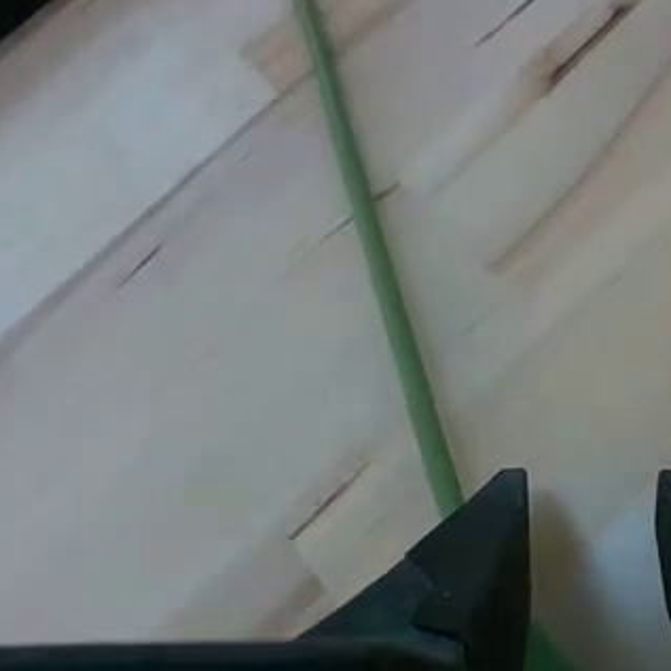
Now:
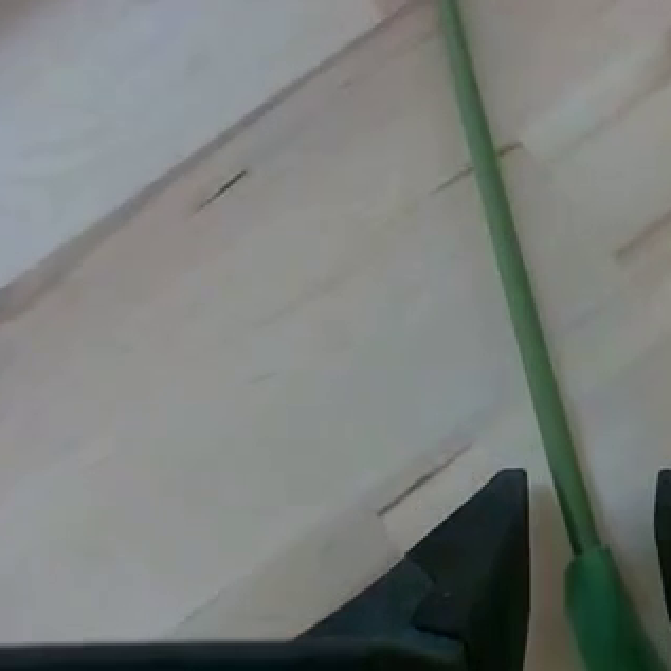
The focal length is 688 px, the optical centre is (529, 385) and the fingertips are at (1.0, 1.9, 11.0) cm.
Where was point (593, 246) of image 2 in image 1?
[471, 262]
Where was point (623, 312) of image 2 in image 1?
[501, 318]
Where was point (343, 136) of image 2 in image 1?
[245, 201]
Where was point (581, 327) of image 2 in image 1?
[465, 335]
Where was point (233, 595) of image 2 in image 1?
[169, 624]
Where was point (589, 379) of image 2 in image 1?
[473, 385]
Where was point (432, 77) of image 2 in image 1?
[319, 138]
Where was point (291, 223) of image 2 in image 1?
[202, 284]
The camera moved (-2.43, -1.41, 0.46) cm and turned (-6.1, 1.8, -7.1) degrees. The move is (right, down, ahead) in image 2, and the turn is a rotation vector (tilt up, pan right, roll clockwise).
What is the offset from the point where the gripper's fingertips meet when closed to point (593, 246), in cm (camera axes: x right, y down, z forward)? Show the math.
Same point in image 1: (471, 262)
Lens distortion: small
Corrected for the turn = (471, 262) rotated by (6.1, -1.8, 7.1) degrees = (468, 177)
Shift in x = 468 - 593 = -125 px
Pixels from centre = 468 - 529 = -61 px
Depth = (focal length * move right - pixels from centre * move ahead) / shift = (688 * (-2.43) - (-61) * 0.46) / (-125) = (-1671.84 - (-28.06)) / (-125) = -1643.78 / (-125) = 13.2 cm
Right of the camera = (x - centre x) * depth / focal length = (593 - 529) * 13.2 / 688 = 1.2 cm
Down from the camera = (y - centre y) * depth / focal length = (246 - 385) * 13.2 / 688 = -2.7 cm
Offset = (right, down, depth) - fingertips = (1.2, -2.7, 13.2) - (1.0, 1.9, 11.0) = (0.2, -4.6, 2.2) cm
If I closed now, would that point be between the fingertips? no
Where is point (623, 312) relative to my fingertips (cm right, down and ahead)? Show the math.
Same point in image 1: (501, 318)
Lens distortion: small
Corrected for the turn = (501, 318) rotated by (6.1, -1.8, 7.1) degrees = (492, 239)
Shift in x = 492 - 623 = -131 px
Pixels from centre = 492 - 529 = -37 px
Depth = (focal length * move right - pixels from centre * move ahead) / shift = (688 * (-2.43) - (-37) * 0.46) / (-131) = (-1671.84 - (-17.02)) / (-131) = -1654.82 / (-131) = 12.6 cm
Right of the camera = (x - centre x) * depth / focal length = (623 - 529) * 12.6 / 688 = 1.7 cm
Down from the camera = (y - centre y) * depth / focal length = (312 - 385) * 12.6 / 688 = -1.3 cm
Offset = (right, down, depth) - fingertips = (1.7, -1.3, 12.6) - (1.0, 1.9, 11.0) = (0.7, -3.2, 1.6) cm
If I closed now, would that point be between the fingertips? no
